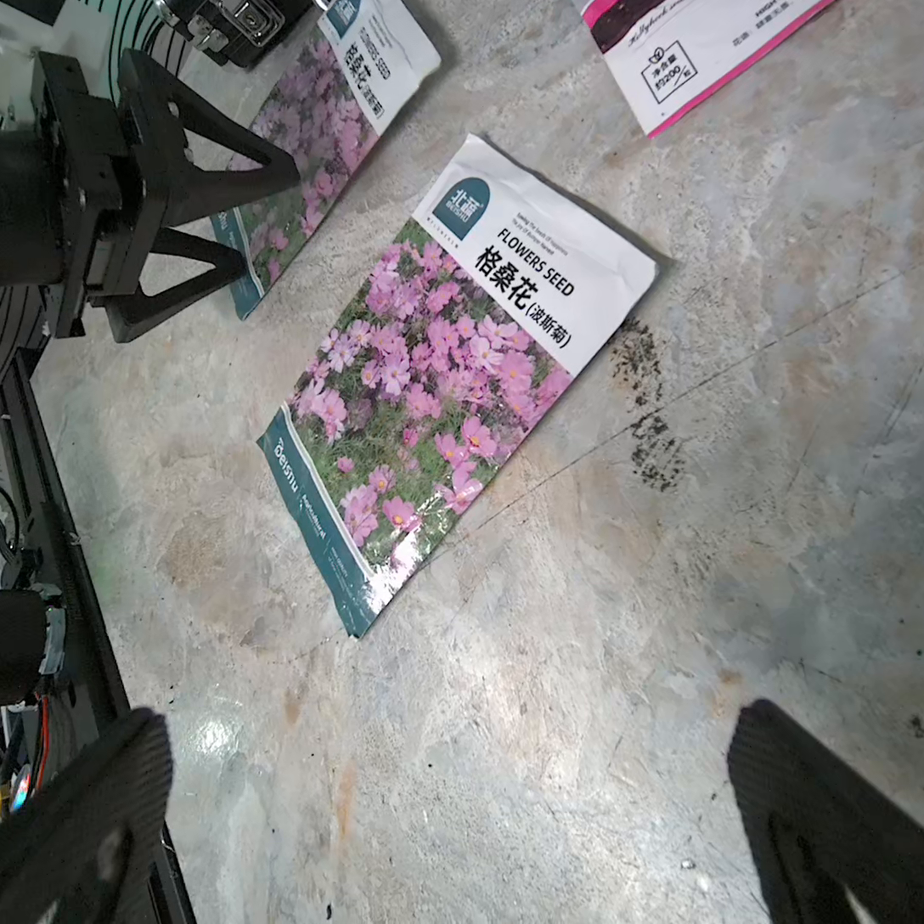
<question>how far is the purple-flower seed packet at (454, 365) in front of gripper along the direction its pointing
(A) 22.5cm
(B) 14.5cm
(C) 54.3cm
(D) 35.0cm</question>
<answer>(B)</answer>
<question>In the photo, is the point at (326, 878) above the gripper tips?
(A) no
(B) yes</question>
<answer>(A)</answer>
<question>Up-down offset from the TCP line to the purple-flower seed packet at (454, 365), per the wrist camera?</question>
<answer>0.2cm up</answer>
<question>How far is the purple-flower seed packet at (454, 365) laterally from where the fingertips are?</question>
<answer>0.7cm right</answer>
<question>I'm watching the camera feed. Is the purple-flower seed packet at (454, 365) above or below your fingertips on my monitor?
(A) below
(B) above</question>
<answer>(B)</answer>
